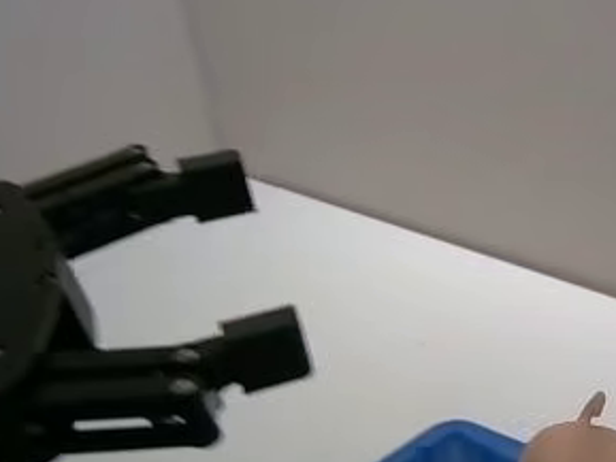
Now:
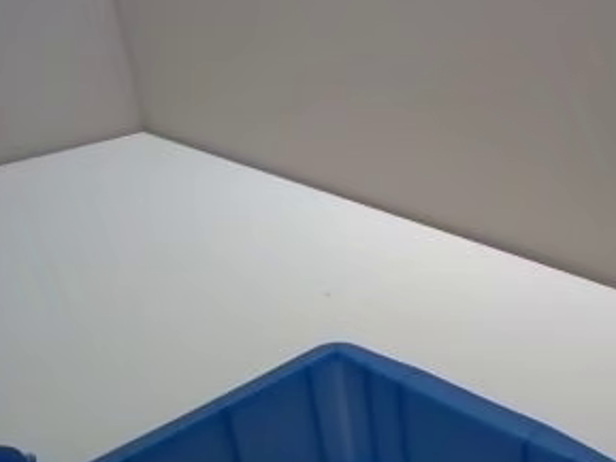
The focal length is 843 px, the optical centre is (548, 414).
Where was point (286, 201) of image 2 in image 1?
[367, 240]
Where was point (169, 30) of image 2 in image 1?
[244, 67]
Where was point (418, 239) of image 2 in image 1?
[506, 281]
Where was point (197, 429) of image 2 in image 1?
out of view
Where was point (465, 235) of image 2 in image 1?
[554, 274]
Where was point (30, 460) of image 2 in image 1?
out of view
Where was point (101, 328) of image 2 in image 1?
hidden
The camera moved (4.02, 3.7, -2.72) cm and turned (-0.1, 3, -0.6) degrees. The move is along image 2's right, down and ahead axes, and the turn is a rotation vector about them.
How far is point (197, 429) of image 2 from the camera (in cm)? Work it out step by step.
Match in image 1: out of view, so can't triangulate
Depth ≈ 35.8 cm
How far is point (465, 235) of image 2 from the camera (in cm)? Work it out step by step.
Match in image 1: (554, 274)
Lens distortion: small
Corrected for the turn = (554, 274) rotated by (0.1, -3, 0.6) degrees = (511, 272)
Disparity in x = 511 - 465 = 46 px
Pixels from centre = 511 - 548 = -37 px
Depth = (focal length × move right - pixels from centre × move ahead) / disparity = (843 × 4.02 - (-37) × (-2.72)) / 46 = (3388.86 - 100.64) / 46 = 3288.22 / 46 = 71.5 cm
